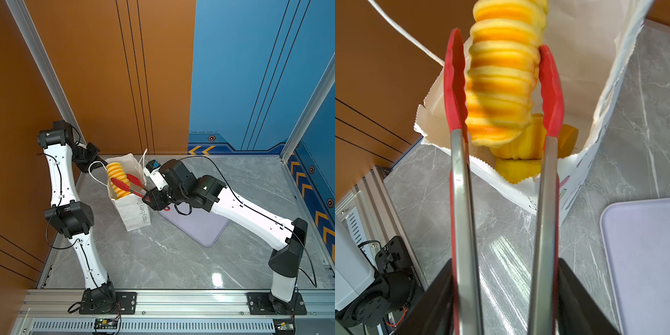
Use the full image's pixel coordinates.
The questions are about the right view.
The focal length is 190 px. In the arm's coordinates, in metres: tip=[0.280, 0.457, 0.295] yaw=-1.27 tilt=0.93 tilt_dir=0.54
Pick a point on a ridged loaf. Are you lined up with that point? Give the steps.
Ridged loaf: pixel (502, 87)
Going straight down, the gripper lands at: (507, 268)
Offset right in the picture: about 0.000 m
Offset up in the picture: about 0.095 m
Picture right, in the arm's axes = (cos(yaw), sin(yaw)) = (cos(-1.27), sin(-1.27)) = (0.296, -0.955)
Picture up, in the arm's axes = (-sin(yaw), cos(yaw)) = (0.955, 0.296)
Move = offset right * picture right + offset up * picture up = 0.000 * (0.296, -0.955) + 0.095 * (0.955, 0.296) = (0.091, 0.028) m
Goal = tip + move = (0.280, 0.457) + (0.091, 0.028) = (0.371, 0.485) m
Distance to move = sqrt(0.091^2 + 0.028^2) = 0.095 m
Lined up (within 0.02 m)? 0.095 >= 0.02, so no
